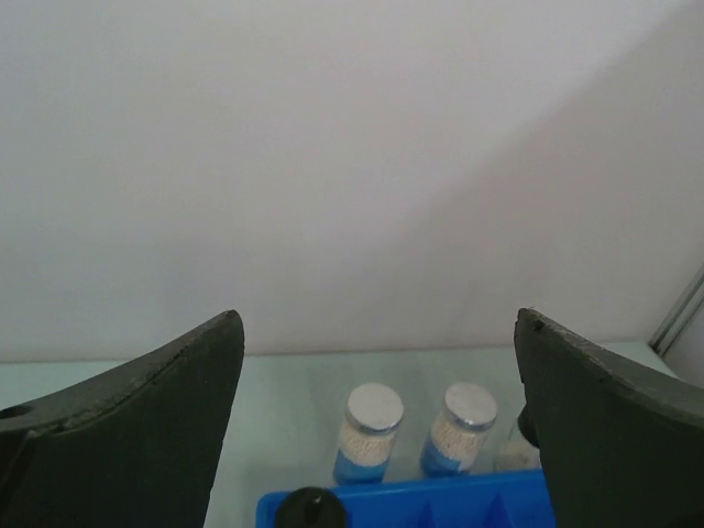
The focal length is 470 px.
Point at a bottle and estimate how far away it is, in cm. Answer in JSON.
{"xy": [464, 420], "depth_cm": 47.0}
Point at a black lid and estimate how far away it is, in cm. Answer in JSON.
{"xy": [311, 508], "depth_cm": 39.7}
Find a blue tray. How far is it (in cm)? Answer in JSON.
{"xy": [499, 499], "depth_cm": 50.5}
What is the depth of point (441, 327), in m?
0.756
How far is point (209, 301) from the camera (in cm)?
62.2
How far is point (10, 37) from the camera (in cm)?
41.1
